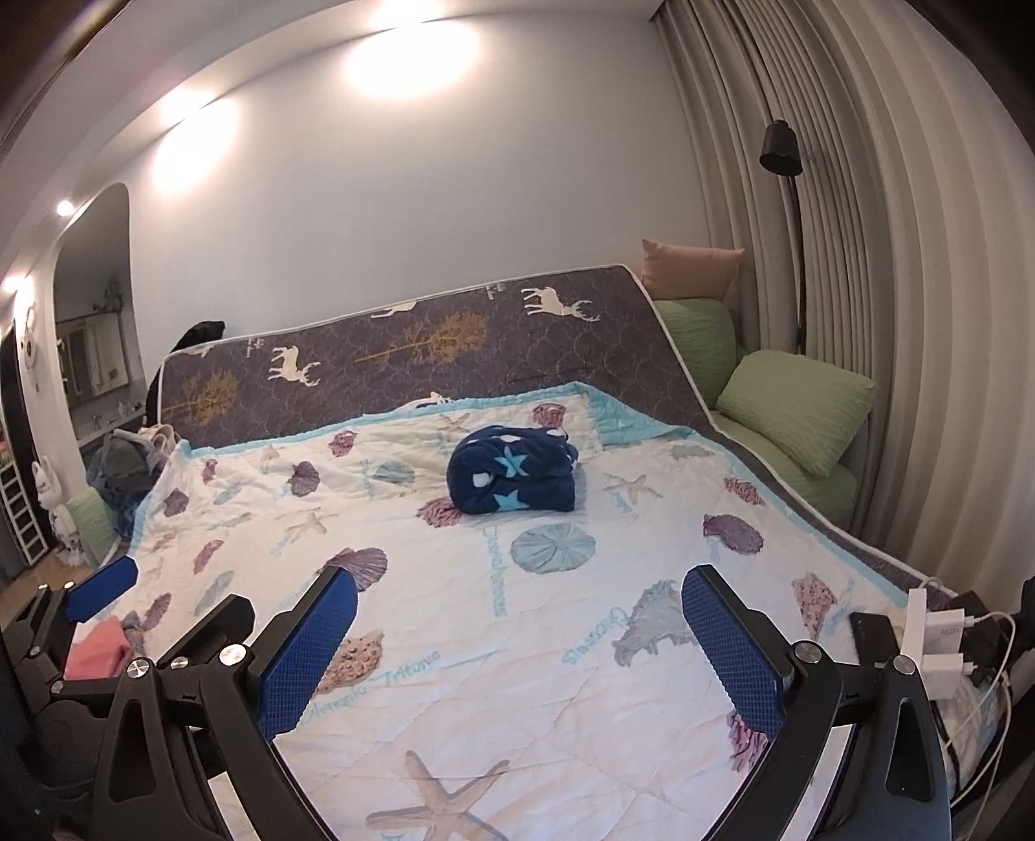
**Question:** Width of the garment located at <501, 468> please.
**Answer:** 13.2cm.

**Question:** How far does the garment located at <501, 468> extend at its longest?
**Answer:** 19.1cm.

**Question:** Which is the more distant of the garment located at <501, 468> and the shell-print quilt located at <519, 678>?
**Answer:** The garment.

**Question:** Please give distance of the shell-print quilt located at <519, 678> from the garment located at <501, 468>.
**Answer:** 32.9cm.

